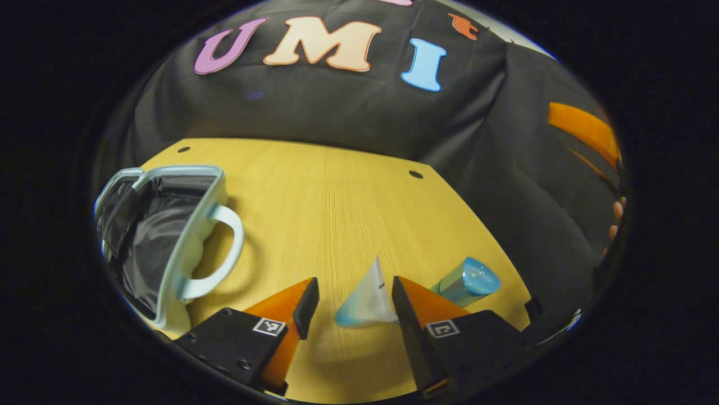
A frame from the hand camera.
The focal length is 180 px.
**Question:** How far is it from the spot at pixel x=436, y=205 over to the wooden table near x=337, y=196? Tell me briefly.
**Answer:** Approximately 0.264 meters.

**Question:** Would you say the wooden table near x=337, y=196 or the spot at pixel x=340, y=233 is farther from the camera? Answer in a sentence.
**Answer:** I think the wooden table near x=337, y=196.

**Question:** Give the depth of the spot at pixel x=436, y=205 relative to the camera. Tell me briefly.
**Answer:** Looks like 0.446 meters.

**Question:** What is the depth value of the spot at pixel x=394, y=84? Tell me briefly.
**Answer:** Approximately 0.473 meters.

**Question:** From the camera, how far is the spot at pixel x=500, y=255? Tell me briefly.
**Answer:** Approximately 0.329 meters.

